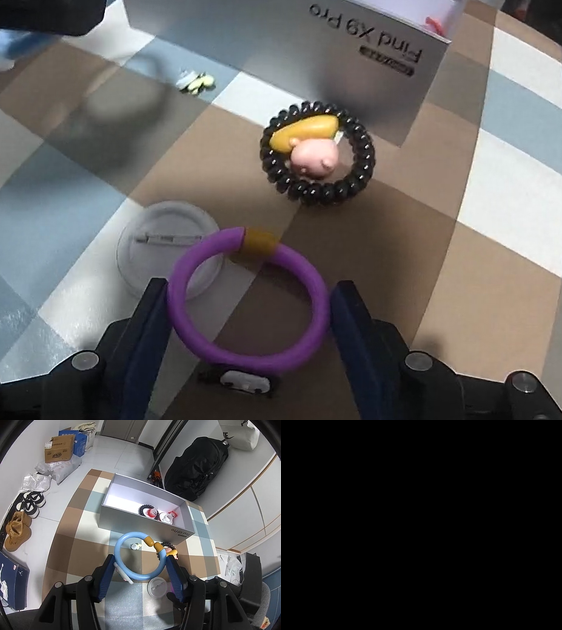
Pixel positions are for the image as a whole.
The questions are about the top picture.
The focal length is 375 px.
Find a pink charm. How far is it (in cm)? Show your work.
Position in the image: (317, 152)
Opposite edges: (289, 159), (339, 159)
Apparent size = 339 - 289 = 50 px
Actual size ≈ 1.9 cm
Distance = focal length · actual size / apparent size = 375 · 1.9 / 50 = 14.2 cm
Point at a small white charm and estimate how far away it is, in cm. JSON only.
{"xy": [244, 382], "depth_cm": 9.4}
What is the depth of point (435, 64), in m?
0.120
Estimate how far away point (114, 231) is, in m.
0.143
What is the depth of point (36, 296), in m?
0.128
